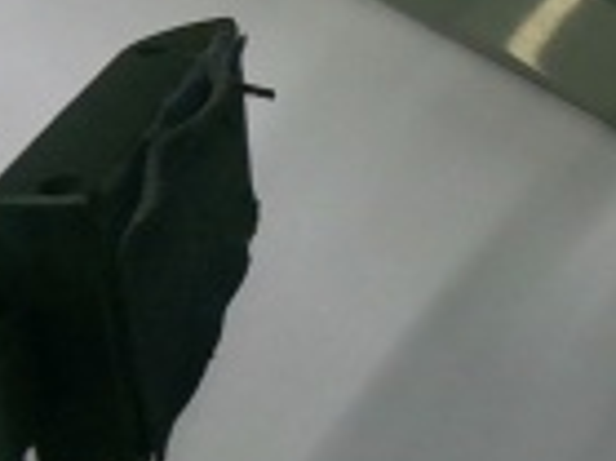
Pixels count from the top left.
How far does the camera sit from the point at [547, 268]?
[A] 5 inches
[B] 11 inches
[A] 5 inches
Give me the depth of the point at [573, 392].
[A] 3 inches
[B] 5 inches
[B] 5 inches
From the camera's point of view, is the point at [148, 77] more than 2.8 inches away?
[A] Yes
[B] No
[A] Yes
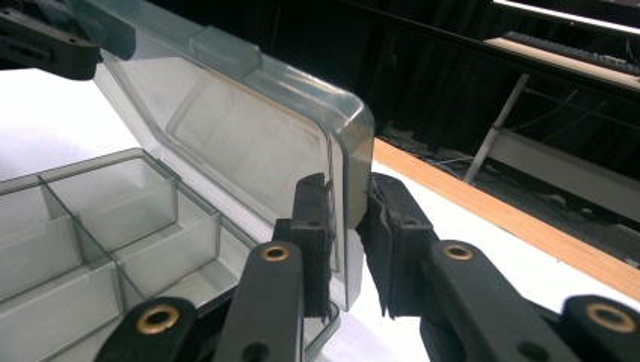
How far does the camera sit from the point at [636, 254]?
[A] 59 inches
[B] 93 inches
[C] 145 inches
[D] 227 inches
[A] 59 inches
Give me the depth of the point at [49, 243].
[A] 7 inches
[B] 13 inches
[A] 7 inches
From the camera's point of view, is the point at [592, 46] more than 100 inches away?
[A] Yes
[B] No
[B] No
